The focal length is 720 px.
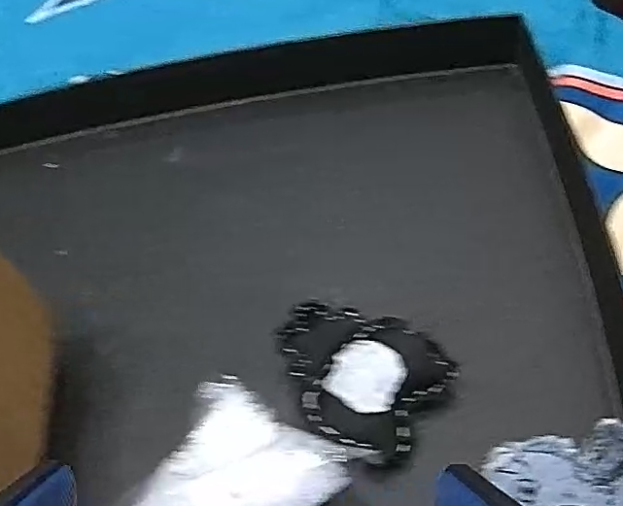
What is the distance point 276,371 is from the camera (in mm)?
279

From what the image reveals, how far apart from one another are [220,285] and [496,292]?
0.115m

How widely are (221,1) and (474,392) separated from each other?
0.311 meters

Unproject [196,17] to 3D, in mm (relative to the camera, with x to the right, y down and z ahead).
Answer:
(-71, -151, 445)

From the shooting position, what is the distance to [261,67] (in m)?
0.354

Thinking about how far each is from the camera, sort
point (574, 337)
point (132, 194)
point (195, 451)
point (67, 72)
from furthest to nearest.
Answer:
point (67, 72)
point (132, 194)
point (574, 337)
point (195, 451)

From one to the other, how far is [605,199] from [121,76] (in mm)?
241

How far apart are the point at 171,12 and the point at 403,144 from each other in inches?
8.23

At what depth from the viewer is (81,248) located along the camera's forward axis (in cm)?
33.1

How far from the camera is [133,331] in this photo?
11.80 inches

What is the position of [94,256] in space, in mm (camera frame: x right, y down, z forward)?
(-100, 1, 326)

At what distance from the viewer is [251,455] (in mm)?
230

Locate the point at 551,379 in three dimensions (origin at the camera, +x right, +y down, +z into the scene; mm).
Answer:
(91, 47, 262)

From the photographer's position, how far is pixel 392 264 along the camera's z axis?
30.0cm

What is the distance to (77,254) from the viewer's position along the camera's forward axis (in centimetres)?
32.9

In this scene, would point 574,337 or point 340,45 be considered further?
point 340,45

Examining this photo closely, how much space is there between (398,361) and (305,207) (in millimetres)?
95

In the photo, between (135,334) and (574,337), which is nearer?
(574,337)

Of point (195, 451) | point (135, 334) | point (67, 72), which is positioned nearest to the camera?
point (195, 451)

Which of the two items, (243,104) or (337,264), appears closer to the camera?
(337,264)

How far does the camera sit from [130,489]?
25.7 centimetres

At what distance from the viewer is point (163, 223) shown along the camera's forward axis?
1.086ft

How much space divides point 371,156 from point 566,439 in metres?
0.158
